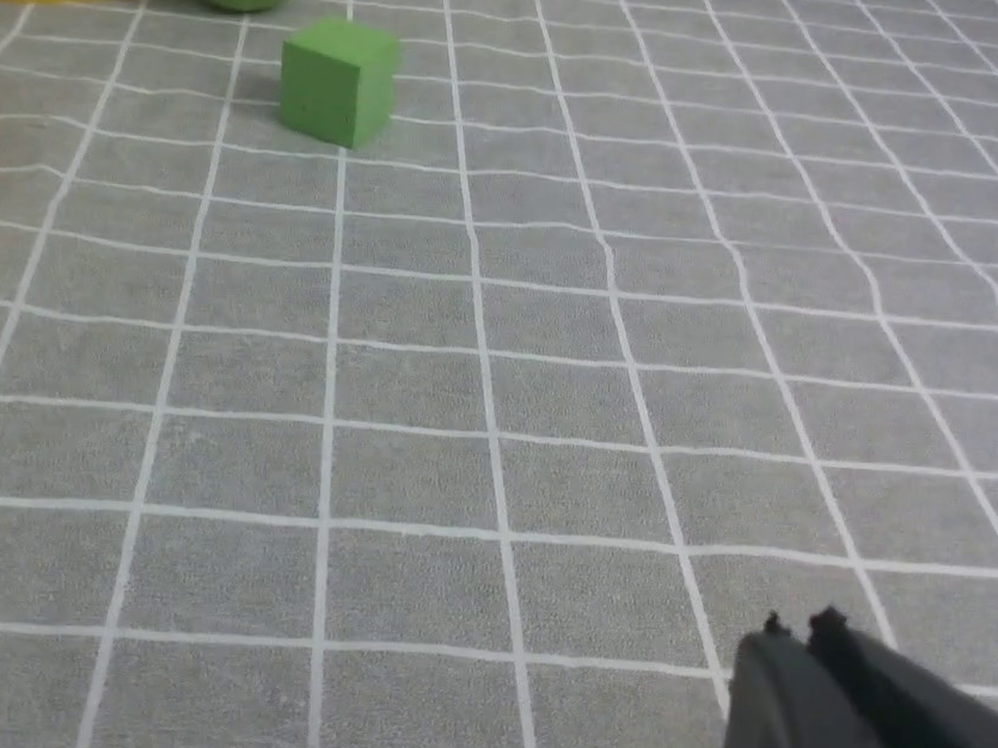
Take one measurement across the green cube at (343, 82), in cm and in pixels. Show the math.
Actual span ≈ 4.5 cm
Edge pixels: (281, 75), (394, 89)
Span in pixels = √((394 − 281)² + (89 − 75)²) = 114 px
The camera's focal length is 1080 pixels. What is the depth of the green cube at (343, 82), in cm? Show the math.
Distance = focal length × actual span ÷ span in pixels = 1080 × 4.5 ÷ 114 = 42.6 cm
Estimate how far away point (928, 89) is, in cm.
54.4
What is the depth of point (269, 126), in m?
0.439
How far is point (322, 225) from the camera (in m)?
0.389
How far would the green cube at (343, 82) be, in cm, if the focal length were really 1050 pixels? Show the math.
Distance = focal length × actual span ÷ span in pixels = 1050 × 4.5 ÷ 114 = 41.4 cm
